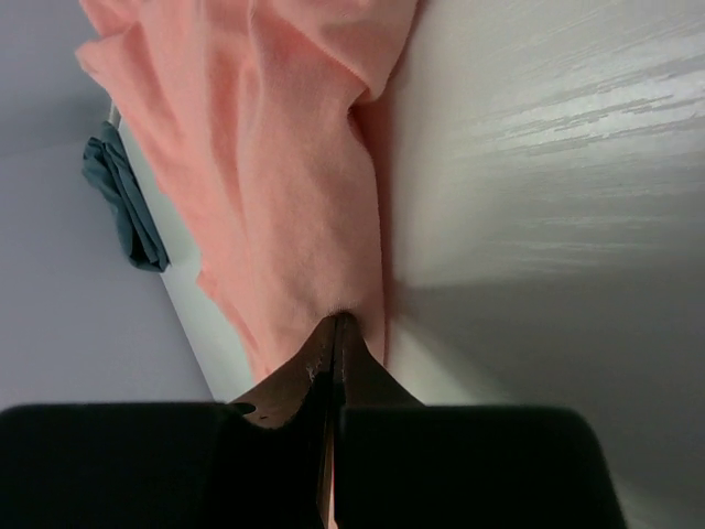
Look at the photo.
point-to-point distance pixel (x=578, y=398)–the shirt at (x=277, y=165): 10 cm
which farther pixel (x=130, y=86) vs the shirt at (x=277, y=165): pixel (x=130, y=86)
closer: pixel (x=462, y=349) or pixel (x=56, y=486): pixel (x=56, y=486)
